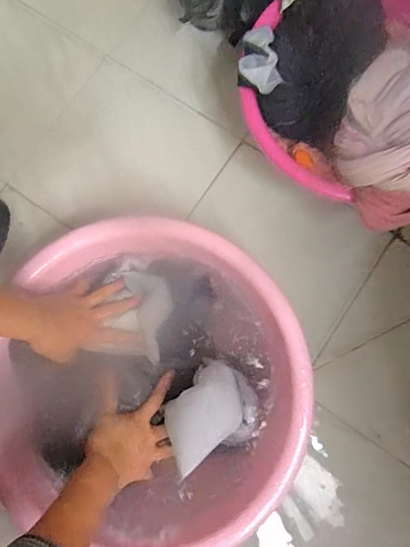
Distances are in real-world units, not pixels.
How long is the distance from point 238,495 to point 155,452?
116 mm

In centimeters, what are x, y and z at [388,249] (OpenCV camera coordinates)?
(30.0, -4.1, 70.7)

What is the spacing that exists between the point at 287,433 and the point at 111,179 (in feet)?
1.599

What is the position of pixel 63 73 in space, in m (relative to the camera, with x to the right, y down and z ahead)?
(-0.268, -0.380, 0.740)

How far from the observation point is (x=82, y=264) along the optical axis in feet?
1.907

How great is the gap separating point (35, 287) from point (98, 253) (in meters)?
0.097

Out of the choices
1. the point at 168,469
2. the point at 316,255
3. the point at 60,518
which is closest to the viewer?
the point at 60,518

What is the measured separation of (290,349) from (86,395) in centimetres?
27.8

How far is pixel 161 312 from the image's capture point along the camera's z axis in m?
0.593

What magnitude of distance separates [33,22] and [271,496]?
0.892m

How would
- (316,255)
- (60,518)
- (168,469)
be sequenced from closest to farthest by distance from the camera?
(60,518) < (168,469) < (316,255)

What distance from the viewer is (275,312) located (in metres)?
0.565

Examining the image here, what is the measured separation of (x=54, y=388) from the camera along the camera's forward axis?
54.8 cm

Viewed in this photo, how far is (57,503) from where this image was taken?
41.9 cm

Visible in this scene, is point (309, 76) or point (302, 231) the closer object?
point (309, 76)

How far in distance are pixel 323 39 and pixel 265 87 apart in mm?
121

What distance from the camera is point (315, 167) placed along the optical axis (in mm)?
589

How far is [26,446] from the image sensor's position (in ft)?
1.740

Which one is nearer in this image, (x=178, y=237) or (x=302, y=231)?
(x=178, y=237)

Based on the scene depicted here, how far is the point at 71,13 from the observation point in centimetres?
75.0

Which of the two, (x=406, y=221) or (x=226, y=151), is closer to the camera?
(x=406, y=221)

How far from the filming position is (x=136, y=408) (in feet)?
1.841

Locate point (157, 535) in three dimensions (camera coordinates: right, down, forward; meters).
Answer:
(-0.060, 0.312, 0.515)
